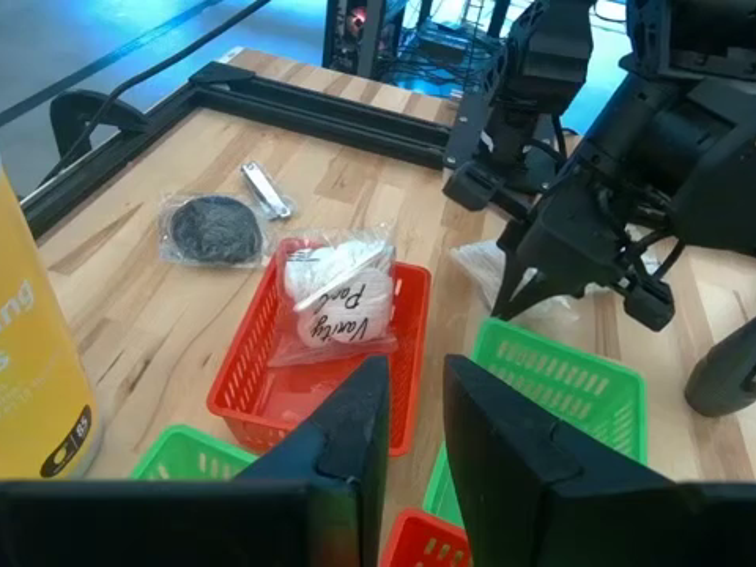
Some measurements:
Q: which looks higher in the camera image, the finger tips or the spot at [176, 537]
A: the finger tips
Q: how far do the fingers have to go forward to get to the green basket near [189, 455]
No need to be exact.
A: 125 mm
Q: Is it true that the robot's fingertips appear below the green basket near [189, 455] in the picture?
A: no
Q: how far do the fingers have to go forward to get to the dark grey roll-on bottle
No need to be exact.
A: 218 mm
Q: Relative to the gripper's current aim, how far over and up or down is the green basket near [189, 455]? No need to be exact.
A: left: 109 mm and down: 119 mm
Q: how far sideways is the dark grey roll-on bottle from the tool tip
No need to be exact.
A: right: 242 mm
